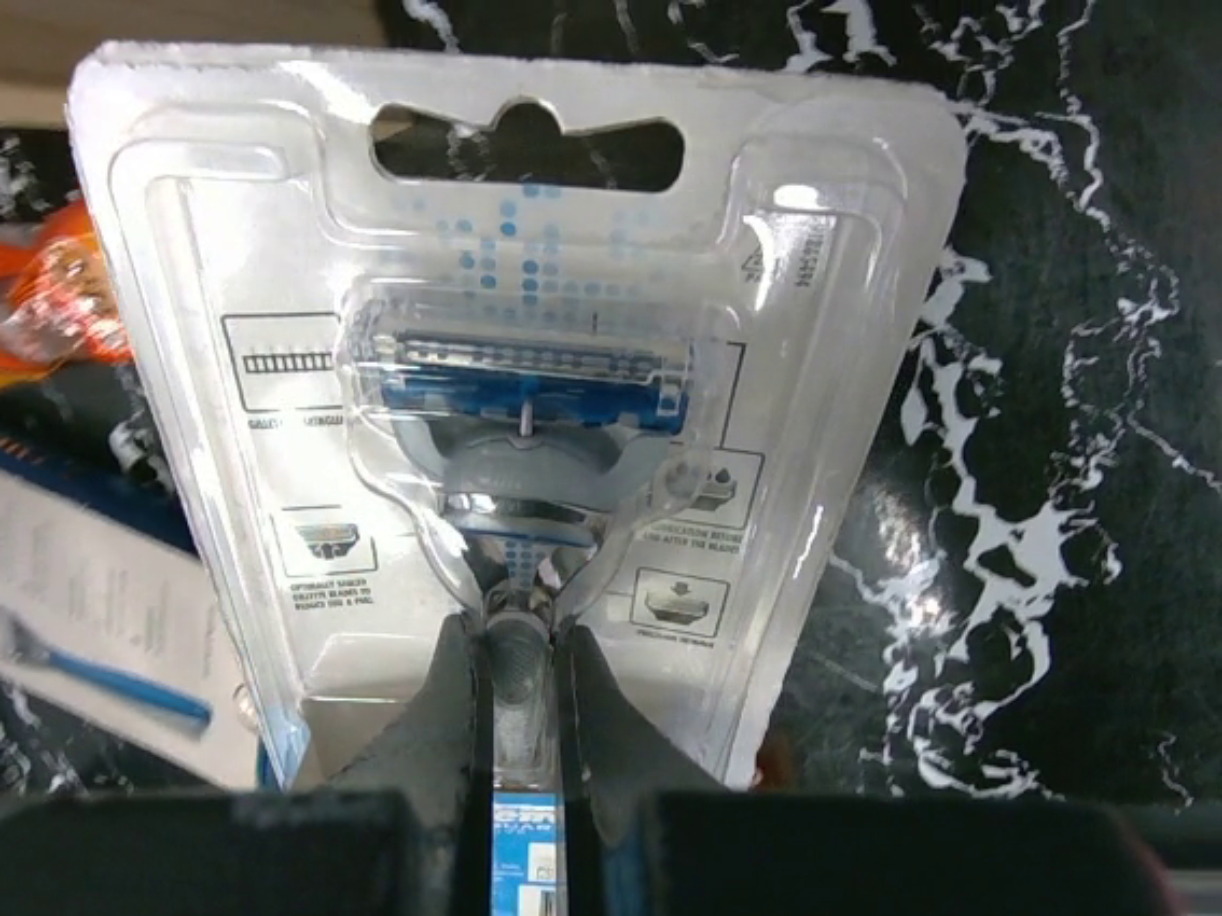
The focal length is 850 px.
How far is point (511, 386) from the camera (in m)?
0.108
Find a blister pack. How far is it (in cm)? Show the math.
Position in the image: (535, 397)
Edges: (154, 411), (873, 430)
Size in pixels = √((873 − 154)² + (430 − 411)²) = 719 px
Real size ≈ 10.1 cm
Distance from the camera = focal length × real size / size in pixels = 850 × 10.1 / 719 = 11.9 cm
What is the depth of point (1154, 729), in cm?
25.7
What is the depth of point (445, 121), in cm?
9.7
